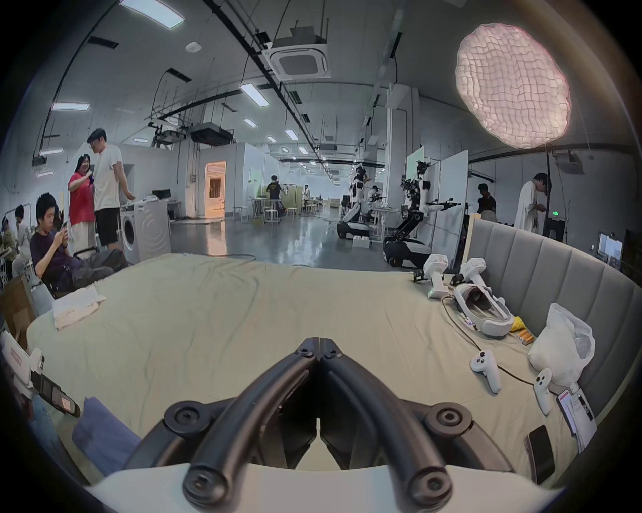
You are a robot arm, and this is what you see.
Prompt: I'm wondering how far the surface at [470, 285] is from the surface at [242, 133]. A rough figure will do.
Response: About 8.2 metres

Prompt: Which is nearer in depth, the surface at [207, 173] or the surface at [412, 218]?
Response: The surface at [412, 218]

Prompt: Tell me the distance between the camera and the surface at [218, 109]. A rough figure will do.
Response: About 4.7 metres

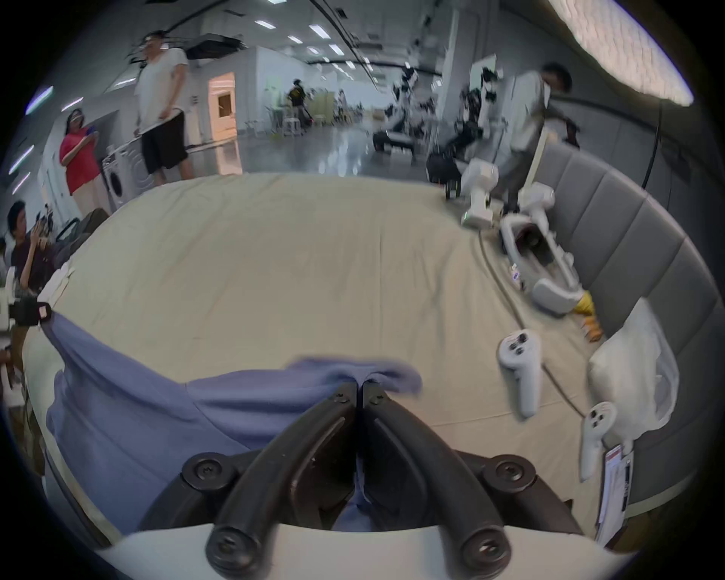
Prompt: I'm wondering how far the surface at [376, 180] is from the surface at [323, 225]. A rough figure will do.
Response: About 0.4 metres

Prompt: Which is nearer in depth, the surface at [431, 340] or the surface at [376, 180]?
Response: The surface at [431, 340]

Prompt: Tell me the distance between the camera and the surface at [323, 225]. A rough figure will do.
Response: About 0.5 metres

